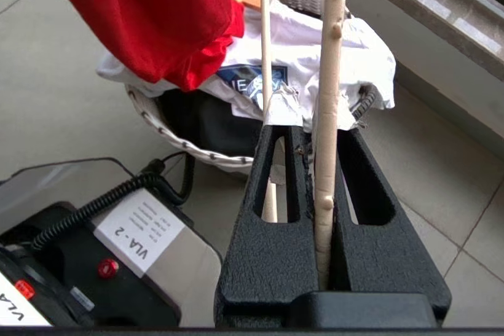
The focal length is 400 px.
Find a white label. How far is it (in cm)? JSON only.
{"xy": [139, 232], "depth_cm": 60.2}
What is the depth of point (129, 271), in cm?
58.8
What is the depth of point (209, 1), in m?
0.442
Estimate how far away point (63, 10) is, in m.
1.023
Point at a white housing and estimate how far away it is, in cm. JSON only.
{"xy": [1, 293], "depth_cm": 35.8}
